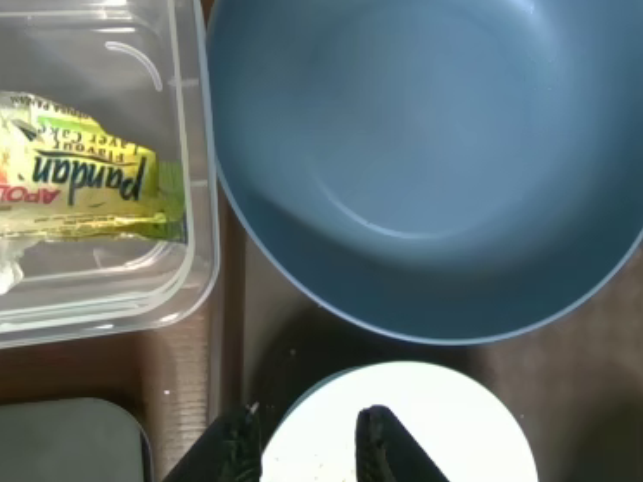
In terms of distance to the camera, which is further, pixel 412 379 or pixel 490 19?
pixel 490 19

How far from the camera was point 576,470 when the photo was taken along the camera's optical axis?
28.8cm

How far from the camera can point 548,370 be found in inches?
11.25

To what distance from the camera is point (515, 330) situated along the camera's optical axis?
0.747 ft

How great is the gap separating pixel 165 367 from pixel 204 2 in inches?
6.61

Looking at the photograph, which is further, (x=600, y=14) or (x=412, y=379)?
(x=600, y=14)

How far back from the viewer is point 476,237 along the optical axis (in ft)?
0.91

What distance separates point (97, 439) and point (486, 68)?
254mm

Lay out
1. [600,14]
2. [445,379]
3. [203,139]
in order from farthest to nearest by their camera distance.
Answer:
[600,14], [445,379], [203,139]

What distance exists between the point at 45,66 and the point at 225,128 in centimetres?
8.6

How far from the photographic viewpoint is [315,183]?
264mm

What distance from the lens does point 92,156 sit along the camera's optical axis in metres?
0.22

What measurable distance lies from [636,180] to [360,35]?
0.14 metres

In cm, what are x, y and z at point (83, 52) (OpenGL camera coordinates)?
(-10.6, 8.4, -24.5)

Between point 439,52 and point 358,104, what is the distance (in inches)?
1.94

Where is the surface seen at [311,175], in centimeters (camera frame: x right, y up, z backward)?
(-0.5, 3.1, -26.4)

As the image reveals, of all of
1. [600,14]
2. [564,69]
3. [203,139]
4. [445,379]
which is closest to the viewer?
[203,139]

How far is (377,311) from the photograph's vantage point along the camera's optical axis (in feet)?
0.76

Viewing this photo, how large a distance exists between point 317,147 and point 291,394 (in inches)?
4.58

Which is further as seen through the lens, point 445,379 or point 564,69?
point 564,69

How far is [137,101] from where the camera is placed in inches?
9.83

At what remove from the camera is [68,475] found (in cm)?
24.4

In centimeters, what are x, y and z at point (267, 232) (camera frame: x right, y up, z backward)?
(-2.2, 0.3, -22.4)
